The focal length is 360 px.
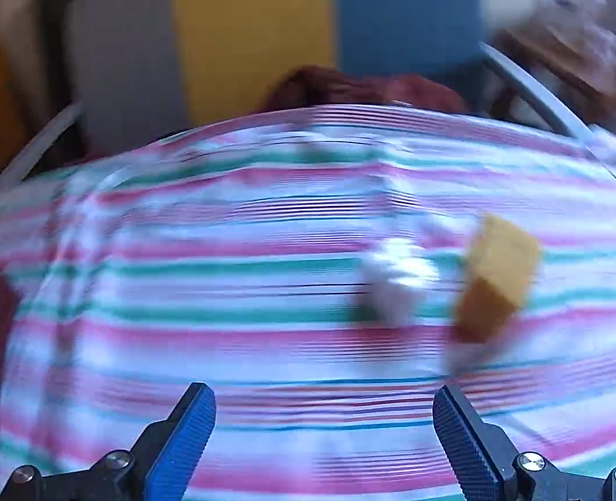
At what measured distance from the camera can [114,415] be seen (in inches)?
7.67

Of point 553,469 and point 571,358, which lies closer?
point 553,469

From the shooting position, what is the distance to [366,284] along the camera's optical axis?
0.842 feet

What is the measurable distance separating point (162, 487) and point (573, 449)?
229 millimetres

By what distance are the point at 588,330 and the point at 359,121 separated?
31.9cm

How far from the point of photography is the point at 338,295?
0.826 feet

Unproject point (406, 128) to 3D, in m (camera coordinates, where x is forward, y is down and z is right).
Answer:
(0.389, -0.145, 0.113)

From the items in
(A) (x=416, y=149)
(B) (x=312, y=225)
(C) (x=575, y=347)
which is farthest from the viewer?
(A) (x=416, y=149)

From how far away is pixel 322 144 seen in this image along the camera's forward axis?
0.356 m

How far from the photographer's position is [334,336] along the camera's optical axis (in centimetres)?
22.9

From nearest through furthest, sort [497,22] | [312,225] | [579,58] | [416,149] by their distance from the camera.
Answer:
[312,225] → [416,149] → [579,58] → [497,22]

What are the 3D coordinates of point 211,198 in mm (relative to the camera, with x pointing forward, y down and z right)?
(336, -52, -94)

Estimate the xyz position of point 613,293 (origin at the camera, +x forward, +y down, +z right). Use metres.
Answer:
(0.223, 0.028, 0.265)

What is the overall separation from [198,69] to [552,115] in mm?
786

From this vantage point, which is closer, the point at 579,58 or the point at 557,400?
the point at 557,400

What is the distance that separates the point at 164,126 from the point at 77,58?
0.375 meters

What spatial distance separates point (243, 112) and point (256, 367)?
2.542ft

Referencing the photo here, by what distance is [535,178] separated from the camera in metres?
0.333

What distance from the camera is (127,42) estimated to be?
738mm

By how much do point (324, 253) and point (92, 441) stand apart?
22.2cm

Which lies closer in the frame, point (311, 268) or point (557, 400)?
point (557, 400)

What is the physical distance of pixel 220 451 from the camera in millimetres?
179

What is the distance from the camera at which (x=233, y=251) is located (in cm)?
28.9
